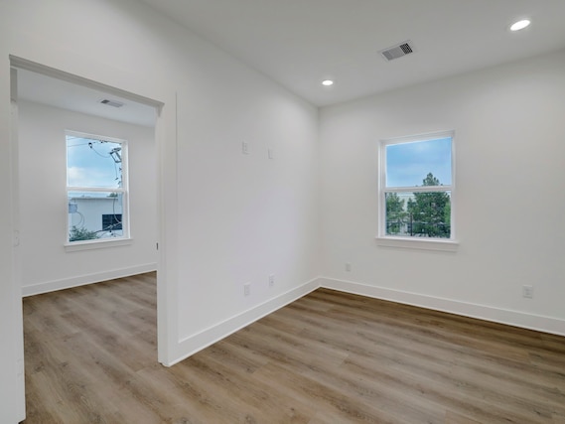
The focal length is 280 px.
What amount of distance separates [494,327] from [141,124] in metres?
6.18

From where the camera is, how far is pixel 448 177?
10.9 ft

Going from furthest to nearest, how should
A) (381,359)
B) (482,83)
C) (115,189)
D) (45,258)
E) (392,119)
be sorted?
(115,189)
(45,258)
(392,119)
(482,83)
(381,359)

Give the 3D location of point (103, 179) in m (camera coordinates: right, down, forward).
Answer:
(-3.13, -0.58, 5.02)

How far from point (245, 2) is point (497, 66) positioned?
2722 millimetres

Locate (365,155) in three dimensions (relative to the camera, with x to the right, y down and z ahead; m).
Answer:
(1.18, -0.80, 3.84)

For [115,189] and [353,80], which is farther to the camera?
[115,189]

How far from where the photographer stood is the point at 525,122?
9.10 ft

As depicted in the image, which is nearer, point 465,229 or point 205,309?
point 205,309

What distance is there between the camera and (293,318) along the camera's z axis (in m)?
3.17

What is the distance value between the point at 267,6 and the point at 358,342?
297 cm

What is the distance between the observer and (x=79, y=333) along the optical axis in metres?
2.91

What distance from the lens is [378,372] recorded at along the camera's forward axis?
83.1 inches

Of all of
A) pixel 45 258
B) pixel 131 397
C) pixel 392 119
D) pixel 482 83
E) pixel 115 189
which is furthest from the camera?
pixel 115 189

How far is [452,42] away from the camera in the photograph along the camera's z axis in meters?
2.51

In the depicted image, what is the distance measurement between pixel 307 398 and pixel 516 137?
3.23 m

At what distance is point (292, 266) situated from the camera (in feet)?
12.4

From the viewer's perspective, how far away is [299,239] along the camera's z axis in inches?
154

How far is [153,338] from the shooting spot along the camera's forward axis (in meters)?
2.78

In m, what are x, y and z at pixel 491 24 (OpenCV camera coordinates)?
(1.75, -1.57, 2.25)

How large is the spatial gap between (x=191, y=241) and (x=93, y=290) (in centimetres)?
299

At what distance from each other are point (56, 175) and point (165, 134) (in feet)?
10.9

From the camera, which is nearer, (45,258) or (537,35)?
(537,35)
